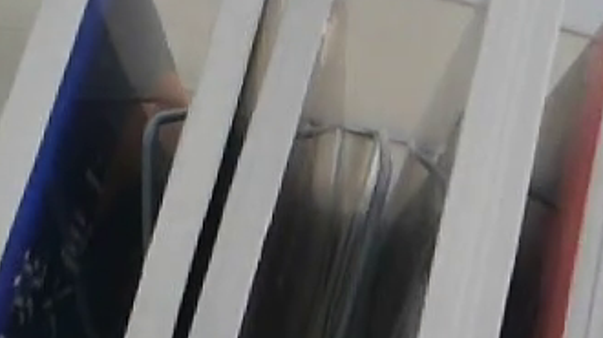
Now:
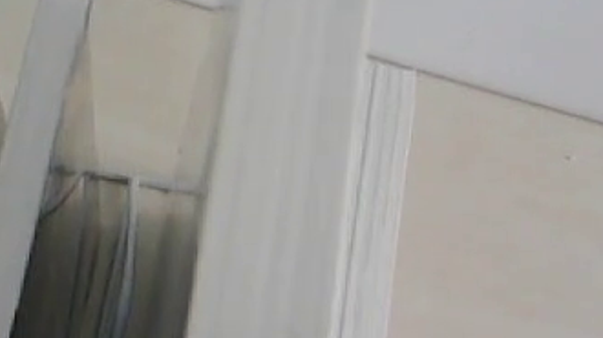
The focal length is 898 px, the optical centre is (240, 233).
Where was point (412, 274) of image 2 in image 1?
out of view
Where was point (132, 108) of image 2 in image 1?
[380, 97]
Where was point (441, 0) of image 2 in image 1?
out of view
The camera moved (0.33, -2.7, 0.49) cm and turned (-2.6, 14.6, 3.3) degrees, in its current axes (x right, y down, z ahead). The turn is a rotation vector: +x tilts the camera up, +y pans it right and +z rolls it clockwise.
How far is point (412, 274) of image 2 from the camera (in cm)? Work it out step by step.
Same point in image 1: out of view, so can't triangulate
Estimated depth ≈ 44.5 cm
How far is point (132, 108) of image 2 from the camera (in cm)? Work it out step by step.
Same point in image 1: (380, 97)
Lens distortion: small
Corrected for the turn = (380, 97) rotated by (2.6, -14.6, -3.3) degrees = (141, 54)
Shift in y = 54 - 108 = -54 px
Pixels from centre = 54 - 233 = -179 px
Depth = (focal length * move down - pixels from centre * move ahead) / shift = (898 * (-2.7) - (-179) * 0.49) / (-54) = (-2424.6 - (-87.71)) / (-54) = -2336.89 / (-54) = 43.3 cm
